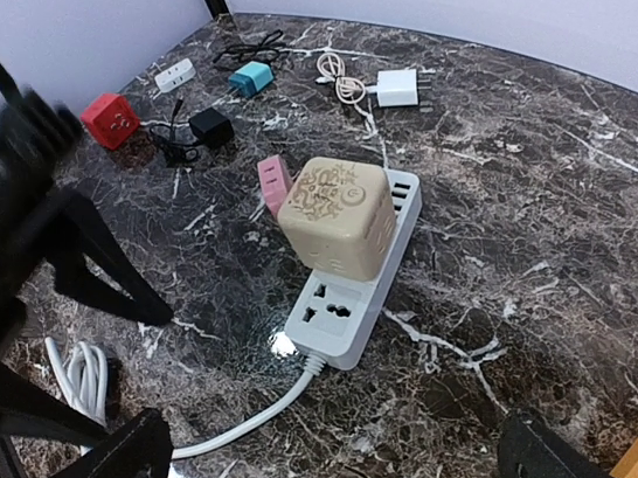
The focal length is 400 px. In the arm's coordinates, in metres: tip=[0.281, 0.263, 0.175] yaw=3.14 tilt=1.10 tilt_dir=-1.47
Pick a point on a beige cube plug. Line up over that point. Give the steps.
Beige cube plug: pixel (337, 215)
Where the gripper would land: (391, 469)
Offset right in the image ≈ -0.014 m
Offset up in the image ≈ 0.131 m
Image right, in the arm's axes = (cos(yaw), sin(yaw)) = (cos(3.14), sin(3.14)) = (-1.000, 0.002)
Image up, in the arm's axes = (-sin(yaw), cos(yaw)) = (-0.002, -1.000)
Move = offset right × image right + offset up × image up = -0.014 × (-1.000, 0.002) + 0.131 × (-0.002, -1.000) = (0.014, -0.131) m
Goal = tip + move = (0.281, 0.263) + (0.014, -0.131) = (0.295, 0.132) m
Distance to move = √(0.014² + (-0.131)²) = 0.132 m
Already lined up (within 0.02 m)? 0.132 ≥ 0.02, so no
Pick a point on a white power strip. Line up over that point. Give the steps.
White power strip: pixel (331, 320)
Where the gripper would land: (391, 469)
Offset right in the image ≈ -0.032 m
Offset up in the image ≈ 0.096 m
Image right, in the arm's axes = (cos(yaw), sin(yaw)) = (cos(3.14), sin(3.14)) = (-1.000, 0.002)
Image up, in the arm's axes = (-sin(yaw), cos(yaw)) = (-0.002, -1.000)
Move = offset right × image right + offset up × image up = -0.032 × (-1.000, 0.002) + 0.096 × (-0.002, -1.000) = (0.032, -0.096) m
Goal = tip + move = (0.281, 0.263) + (0.032, -0.096) = (0.313, 0.167) m
Distance to move = √(0.032² + (-0.096)²) = 0.101 m
Already lined up (within 0.02 m)? 0.101 ≥ 0.02, so no
